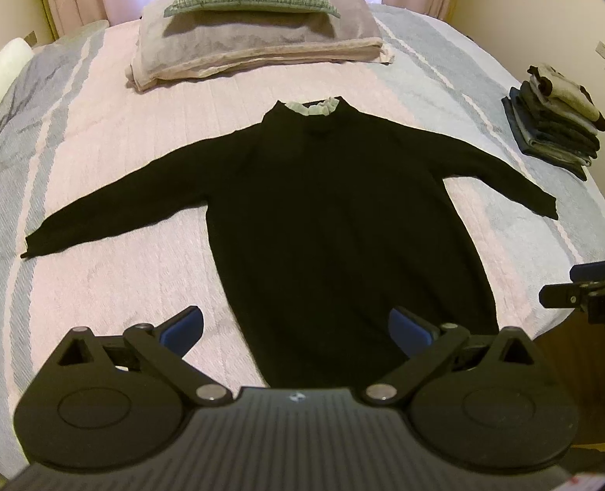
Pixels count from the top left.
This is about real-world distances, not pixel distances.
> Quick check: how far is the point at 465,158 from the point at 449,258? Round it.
approximately 27 cm
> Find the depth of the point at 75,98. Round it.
approximately 59 cm
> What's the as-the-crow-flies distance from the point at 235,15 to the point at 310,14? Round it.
approximately 20 cm
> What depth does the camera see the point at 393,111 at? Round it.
approximately 61 cm
